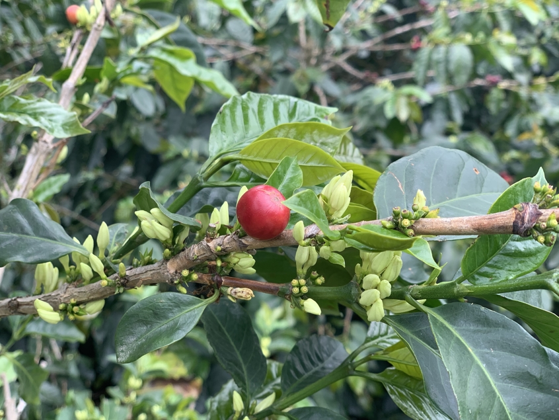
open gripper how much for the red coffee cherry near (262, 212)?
14 mm.
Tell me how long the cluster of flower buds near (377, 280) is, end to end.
20 mm.
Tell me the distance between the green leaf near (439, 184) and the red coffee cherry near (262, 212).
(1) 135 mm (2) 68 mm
2
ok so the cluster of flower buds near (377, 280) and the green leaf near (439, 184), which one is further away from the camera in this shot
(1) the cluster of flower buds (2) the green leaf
2
